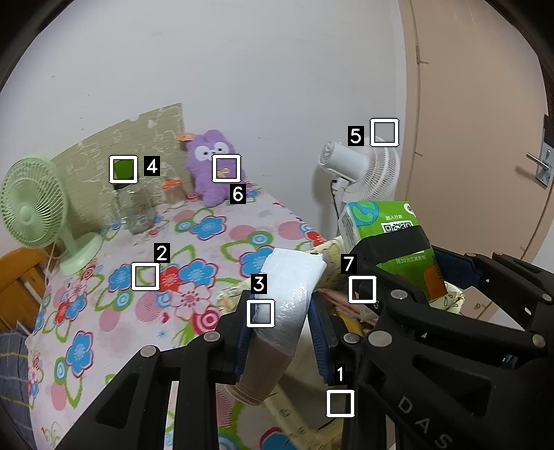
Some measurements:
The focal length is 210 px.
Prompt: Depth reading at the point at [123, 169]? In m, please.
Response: 0.373m.

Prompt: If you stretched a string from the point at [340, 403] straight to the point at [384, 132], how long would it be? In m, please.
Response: 1.137m.

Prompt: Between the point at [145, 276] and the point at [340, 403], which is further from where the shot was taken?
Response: The point at [145, 276].

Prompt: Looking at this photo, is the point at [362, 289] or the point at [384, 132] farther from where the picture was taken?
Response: The point at [384, 132].

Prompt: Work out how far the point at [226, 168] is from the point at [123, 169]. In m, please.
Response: 0.264m.

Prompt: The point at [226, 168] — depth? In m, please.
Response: 0.516m.

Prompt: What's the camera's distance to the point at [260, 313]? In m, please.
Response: 0.108m.

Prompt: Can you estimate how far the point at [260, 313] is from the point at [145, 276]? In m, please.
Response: 0.335m.

